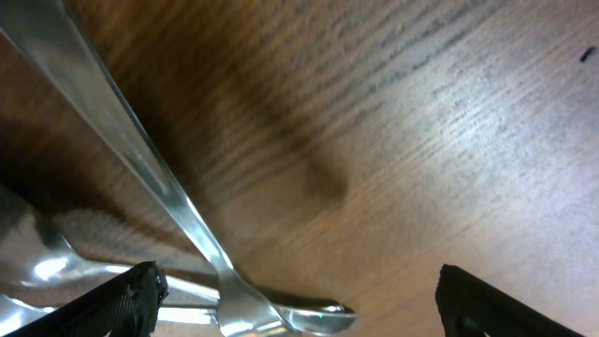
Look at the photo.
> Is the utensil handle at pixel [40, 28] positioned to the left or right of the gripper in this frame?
In this image, the utensil handle at pixel [40, 28] sits on the gripper's left.
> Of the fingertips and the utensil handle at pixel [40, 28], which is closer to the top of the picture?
The utensil handle at pixel [40, 28] is closer to the top edge than the fingertips.
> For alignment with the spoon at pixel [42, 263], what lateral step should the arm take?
The side offset from the fingertips to the spoon at pixel [42, 263] works out to 9.6 cm to the left.
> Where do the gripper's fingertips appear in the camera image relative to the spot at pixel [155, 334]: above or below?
The gripper's fingertips appear above the spot at pixel [155, 334] in the camera image.
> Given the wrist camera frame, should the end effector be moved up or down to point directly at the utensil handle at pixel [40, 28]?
In the camera picture, the vertical way to aim at the utensil handle at pixel [40, 28] is up.
